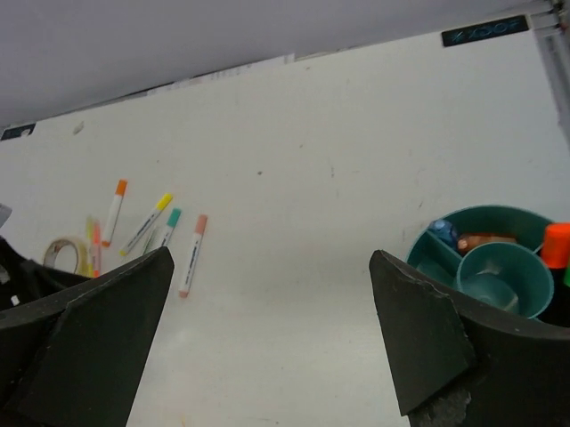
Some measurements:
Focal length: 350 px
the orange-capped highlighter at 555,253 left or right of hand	right
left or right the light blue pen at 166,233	left
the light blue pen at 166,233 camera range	0.535 m
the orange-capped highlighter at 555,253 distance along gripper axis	0.069 m
